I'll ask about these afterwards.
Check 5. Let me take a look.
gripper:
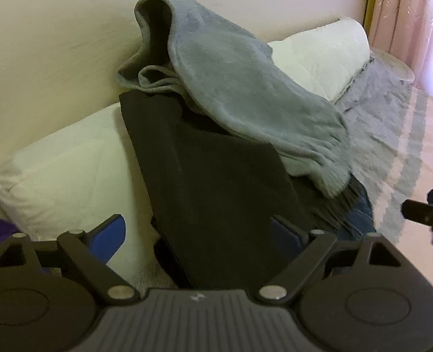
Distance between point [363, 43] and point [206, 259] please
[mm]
1161 mm

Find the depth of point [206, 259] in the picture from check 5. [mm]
290 mm

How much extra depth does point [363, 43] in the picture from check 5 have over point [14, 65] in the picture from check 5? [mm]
652 mm

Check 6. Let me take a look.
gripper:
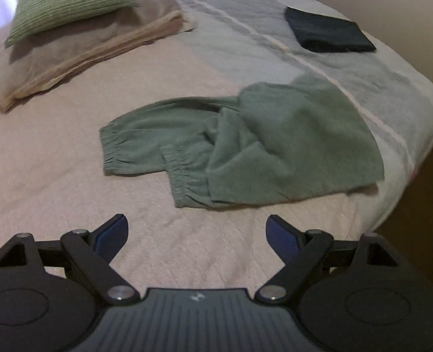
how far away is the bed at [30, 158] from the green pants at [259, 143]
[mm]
528 mm

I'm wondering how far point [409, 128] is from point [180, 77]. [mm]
652 mm

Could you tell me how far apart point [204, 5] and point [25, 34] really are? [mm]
712 mm

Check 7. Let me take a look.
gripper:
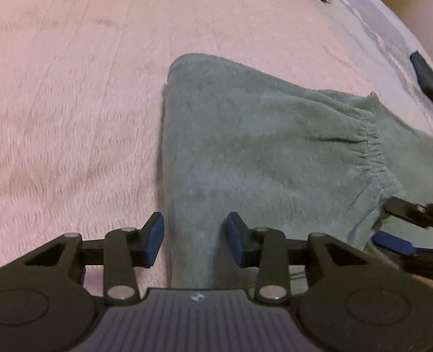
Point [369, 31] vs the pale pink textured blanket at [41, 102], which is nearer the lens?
the pale pink textured blanket at [41, 102]

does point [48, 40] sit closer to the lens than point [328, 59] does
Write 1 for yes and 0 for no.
1

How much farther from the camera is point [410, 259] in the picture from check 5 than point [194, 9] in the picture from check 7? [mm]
87 mm

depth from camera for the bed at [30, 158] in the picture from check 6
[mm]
506 mm

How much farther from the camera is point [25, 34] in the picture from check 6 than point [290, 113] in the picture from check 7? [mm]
271 mm

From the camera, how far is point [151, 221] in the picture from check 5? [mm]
382 mm

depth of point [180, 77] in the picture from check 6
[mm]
647 mm

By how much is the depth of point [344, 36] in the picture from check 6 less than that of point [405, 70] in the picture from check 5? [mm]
391 mm

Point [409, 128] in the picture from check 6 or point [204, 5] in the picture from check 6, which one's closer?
point [409, 128] in the picture from check 6

